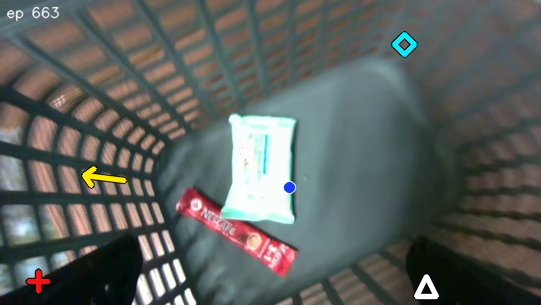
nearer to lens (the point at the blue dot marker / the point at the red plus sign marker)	the point at the red plus sign marker
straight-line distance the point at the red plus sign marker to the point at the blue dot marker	275 mm
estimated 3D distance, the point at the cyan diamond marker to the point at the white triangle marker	328 mm
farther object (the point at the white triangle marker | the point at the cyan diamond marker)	the point at the cyan diamond marker
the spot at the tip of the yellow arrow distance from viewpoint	233 mm
